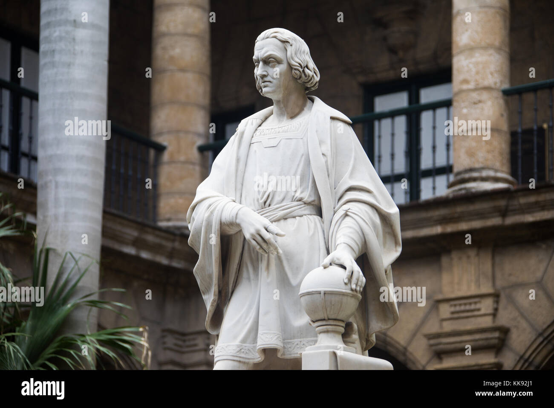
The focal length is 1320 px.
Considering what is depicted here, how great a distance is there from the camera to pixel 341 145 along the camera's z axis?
575 cm

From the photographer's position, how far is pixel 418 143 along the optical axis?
15008mm

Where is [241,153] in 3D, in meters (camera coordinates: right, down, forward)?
(-0.15, -0.22, 5.82)

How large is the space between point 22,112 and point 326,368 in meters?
10.6

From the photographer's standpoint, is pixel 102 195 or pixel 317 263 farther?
pixel 102 195

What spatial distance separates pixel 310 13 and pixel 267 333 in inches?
476

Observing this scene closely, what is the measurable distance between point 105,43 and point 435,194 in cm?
433

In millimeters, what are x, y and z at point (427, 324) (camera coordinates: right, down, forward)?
(1506, 1208, 13219)

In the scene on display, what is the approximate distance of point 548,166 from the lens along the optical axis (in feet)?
43.8

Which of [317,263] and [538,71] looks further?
[538,71]

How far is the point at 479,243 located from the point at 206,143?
3.57m

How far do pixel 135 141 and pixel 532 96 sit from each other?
4.51 m

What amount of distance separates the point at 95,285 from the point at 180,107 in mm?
3944

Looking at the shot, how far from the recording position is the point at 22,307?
11.6m

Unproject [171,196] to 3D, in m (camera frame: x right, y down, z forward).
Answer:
(-1.17, -0.09, 14.67)

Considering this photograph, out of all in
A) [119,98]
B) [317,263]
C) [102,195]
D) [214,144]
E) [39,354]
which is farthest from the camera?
[119,98]

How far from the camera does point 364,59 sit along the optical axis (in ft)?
54.5

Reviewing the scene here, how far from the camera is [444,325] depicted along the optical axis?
42.8ft

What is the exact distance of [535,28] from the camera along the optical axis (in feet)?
50.1

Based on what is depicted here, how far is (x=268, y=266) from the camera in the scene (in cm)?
552

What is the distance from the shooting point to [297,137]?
5.75 meters

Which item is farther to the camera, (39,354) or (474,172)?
(474,172)

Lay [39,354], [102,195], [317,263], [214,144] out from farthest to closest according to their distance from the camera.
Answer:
1. [214,144]
2. [102,195]
3. [39,354]
4. [317,263]
